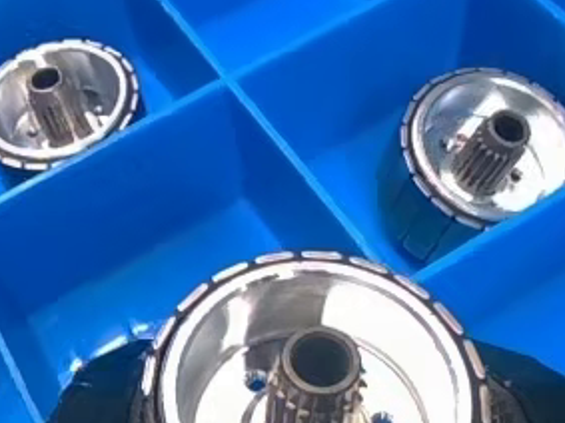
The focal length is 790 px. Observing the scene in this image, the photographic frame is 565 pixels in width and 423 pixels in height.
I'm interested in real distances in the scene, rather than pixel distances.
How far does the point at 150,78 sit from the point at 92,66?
2.0cm

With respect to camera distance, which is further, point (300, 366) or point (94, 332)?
point (94, 332)

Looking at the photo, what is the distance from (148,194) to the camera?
0.478ft

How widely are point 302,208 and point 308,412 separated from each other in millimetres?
63

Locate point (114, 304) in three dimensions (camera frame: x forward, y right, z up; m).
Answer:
(0.151, -0.033, -0.018)

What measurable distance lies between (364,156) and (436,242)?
0.032 metres

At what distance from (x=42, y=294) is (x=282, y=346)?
0.250ft

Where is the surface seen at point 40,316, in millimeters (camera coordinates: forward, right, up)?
(149, -47, -20)

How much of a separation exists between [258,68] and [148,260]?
0.144 feet

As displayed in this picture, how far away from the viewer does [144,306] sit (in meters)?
0.151

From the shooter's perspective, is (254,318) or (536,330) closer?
(254,318)

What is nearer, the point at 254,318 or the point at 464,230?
the point at 254,318

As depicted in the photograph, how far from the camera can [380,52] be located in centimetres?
15.8

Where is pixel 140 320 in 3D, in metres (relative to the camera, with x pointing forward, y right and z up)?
(0.149, -0.027, -0.021)

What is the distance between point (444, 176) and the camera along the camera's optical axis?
0.141 m

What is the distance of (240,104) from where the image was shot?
137 millimetres

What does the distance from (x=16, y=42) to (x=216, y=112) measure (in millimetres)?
54

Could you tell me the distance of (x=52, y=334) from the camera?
0.148 m

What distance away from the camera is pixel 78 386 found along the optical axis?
0.080 metres

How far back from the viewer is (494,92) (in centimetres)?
15.0

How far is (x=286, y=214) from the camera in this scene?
0.144 m
